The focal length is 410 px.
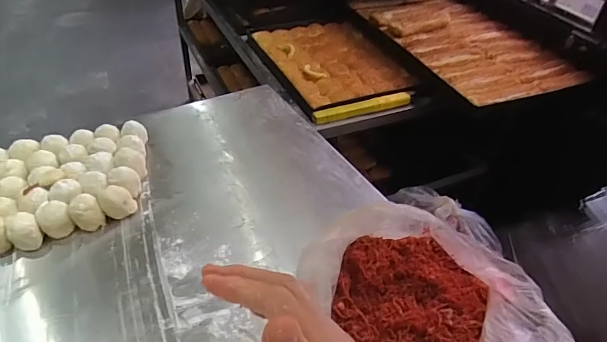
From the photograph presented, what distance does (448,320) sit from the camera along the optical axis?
408 millimetres

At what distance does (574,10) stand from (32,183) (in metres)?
1.240

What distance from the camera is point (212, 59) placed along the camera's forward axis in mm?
1790

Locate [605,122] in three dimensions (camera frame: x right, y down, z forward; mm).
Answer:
(723, -117, 993)

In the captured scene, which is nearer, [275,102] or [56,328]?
[56,328]

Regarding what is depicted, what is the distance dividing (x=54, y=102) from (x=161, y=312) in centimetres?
223.2

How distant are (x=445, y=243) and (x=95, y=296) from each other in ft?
1.411

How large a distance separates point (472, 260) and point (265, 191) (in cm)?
39.2

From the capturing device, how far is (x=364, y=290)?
0.460 meters

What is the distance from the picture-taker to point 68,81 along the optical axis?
246.0 cm

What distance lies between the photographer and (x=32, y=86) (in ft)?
7.707

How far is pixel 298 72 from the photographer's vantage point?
999mm

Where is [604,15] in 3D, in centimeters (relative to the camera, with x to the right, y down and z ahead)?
(71.5, -37.0, 98.6)

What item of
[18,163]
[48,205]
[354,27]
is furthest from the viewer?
[354,27]

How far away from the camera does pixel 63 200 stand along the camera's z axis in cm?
58.8

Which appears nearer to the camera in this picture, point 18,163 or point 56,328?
point 56,328

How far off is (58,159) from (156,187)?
15.1 centimetres

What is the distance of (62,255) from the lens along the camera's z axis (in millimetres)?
567

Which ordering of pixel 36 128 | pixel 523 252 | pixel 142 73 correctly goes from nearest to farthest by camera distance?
pixel 523 252 → pixel 36 128 → pixel 142 73

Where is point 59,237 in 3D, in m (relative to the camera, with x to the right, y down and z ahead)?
(-0.342, 0.094, 0.582)

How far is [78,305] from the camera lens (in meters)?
0.512

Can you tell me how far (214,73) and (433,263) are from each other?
1.434 meters
